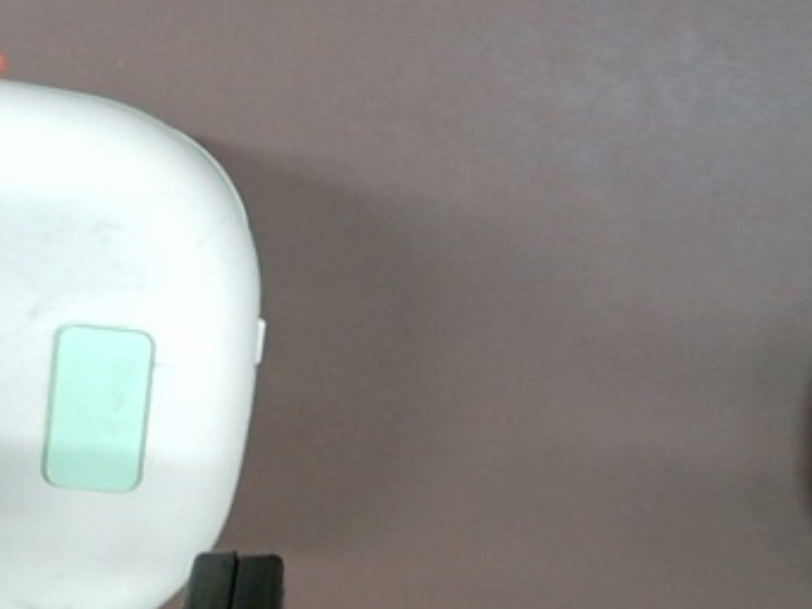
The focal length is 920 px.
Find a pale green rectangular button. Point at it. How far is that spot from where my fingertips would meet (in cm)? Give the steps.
Where the fingertips would meet: pixel (249, 580), depth: about 15.5 cm
Pale green rectangular button: pixel (99, 407), depth: about 24.2 cm
Forward = object depth - fingertip depth = 24.2 - 15.5 = 8.7 cm
Right of the fingertips: about -4.5 cm
Down from the fingertips: about -1.6 cm
Distance = sqrt(forward^2 + right^2 + down^2) = sqrt(8.7^2 + (-4.5)^2 + (-1.6)^2) = 9.9 cm
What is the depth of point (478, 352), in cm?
43.5
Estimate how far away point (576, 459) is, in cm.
44.3
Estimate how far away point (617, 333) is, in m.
0.436
